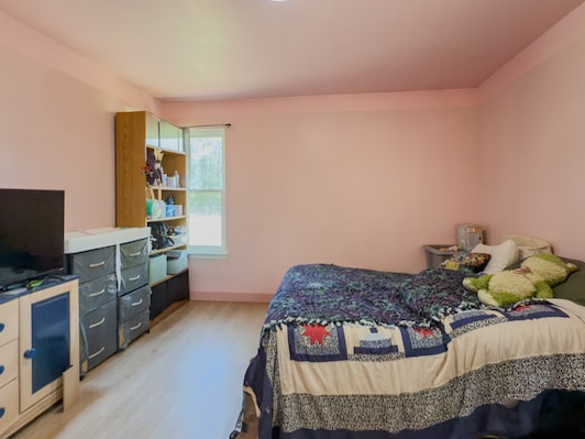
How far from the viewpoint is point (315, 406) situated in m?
1.47

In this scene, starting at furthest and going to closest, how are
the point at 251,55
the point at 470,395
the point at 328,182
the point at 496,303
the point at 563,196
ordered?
the point at 328,182
the point at 251,55
the point at 563,196
the point at 496,303
the point at 470,395

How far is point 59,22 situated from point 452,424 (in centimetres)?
361

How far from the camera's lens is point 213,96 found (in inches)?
144

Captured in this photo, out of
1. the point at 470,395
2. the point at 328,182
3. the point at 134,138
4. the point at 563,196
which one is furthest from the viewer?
the point at 328,182

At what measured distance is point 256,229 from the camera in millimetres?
3908

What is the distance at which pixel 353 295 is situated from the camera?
218 cm

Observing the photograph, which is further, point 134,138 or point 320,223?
point 320,223

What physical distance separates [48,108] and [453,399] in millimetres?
3505

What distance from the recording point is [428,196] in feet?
11.6

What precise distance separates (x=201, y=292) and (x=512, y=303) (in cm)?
355

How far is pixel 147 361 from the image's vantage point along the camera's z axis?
8.40 feet

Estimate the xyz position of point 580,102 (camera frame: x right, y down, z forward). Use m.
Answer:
(2.08, -0.85, 1.91)

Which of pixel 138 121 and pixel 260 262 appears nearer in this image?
pixel 138 121

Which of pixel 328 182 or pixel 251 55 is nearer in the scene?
pixel 251 55

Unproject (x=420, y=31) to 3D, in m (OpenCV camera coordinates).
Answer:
(1.04, -1.53, 2.15)

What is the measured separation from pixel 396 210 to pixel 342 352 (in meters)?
2.53

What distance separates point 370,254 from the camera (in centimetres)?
371

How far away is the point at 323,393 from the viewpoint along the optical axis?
1.46 m

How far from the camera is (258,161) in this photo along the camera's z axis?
3827 millimetres

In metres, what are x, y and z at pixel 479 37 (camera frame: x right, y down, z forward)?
(1.60, -1.55, 2.25)

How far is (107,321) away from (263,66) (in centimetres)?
278

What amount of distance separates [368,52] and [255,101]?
175 centimetres
